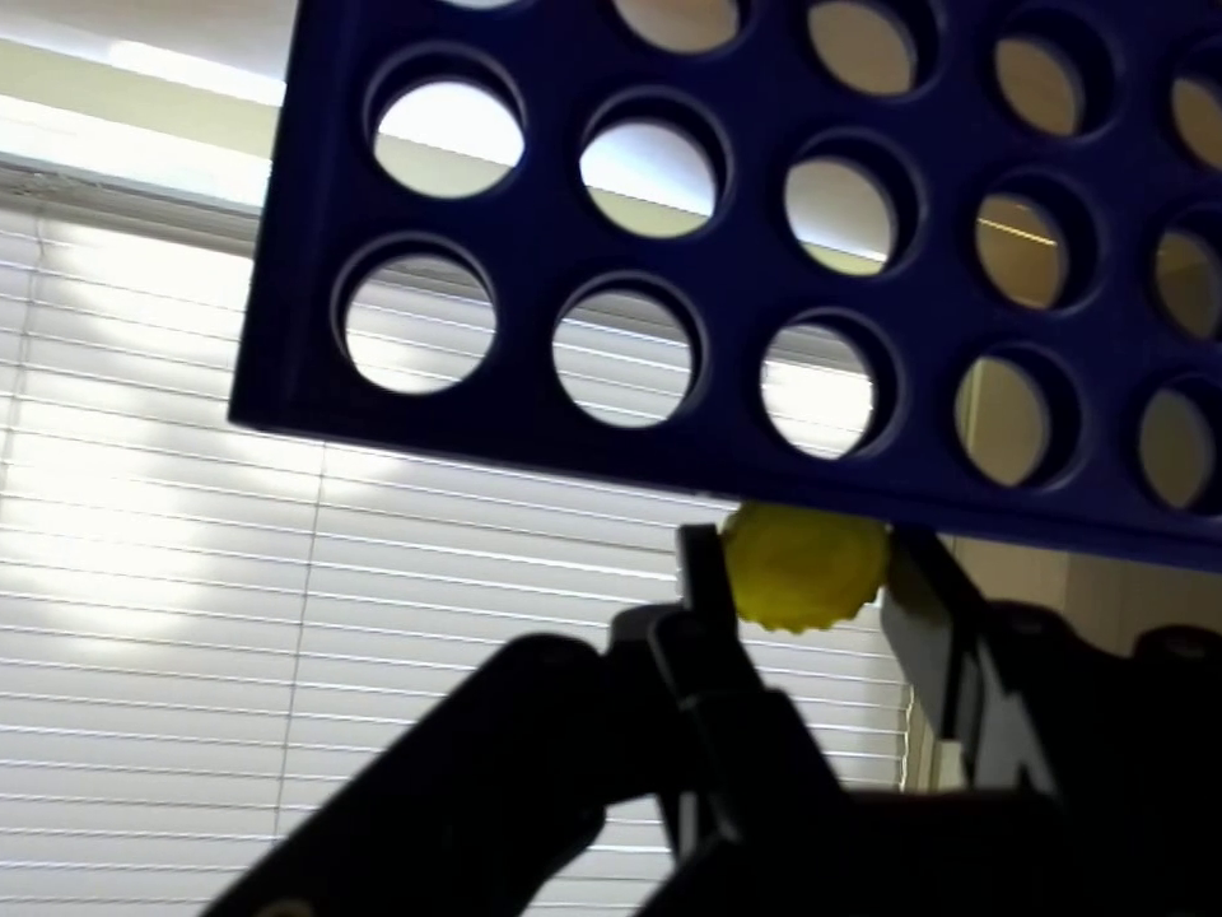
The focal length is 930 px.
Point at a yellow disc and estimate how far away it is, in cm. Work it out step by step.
Location: (807, 555)
Opposite edges: (792, 630), (809, 509)
Size in pixels = √((809 − 792)² + (630 − 509)²) = 122 px
Real size ≈ 2.1 cm
Depth = focal length × real size / size in pixels = 930 × 2.1 / 122 = 16.0 cm
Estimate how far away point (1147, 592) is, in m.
0.879
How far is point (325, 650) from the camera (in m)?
0.672
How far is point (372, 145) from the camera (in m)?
0.151
